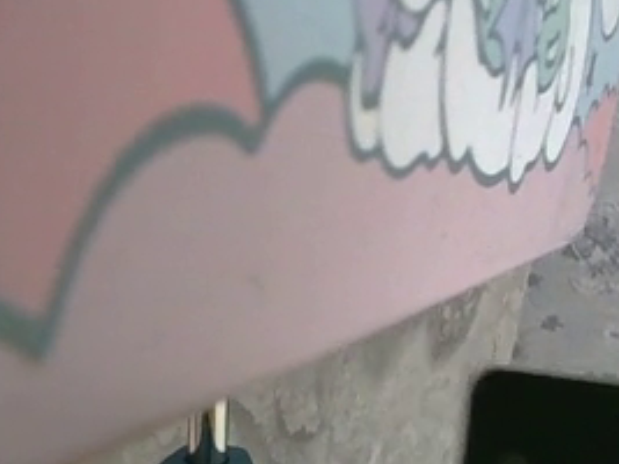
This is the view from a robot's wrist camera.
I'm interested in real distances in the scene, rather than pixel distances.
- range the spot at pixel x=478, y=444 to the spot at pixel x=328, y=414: 119 mm
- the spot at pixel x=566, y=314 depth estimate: 674 mm
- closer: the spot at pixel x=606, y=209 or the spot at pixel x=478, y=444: the spot at pixel x=478, y=444
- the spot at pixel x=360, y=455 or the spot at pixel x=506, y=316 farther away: the spot at pixel x=506, y=316
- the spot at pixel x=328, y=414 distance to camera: 292 mm
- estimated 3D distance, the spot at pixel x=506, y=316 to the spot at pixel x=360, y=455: 252 mm
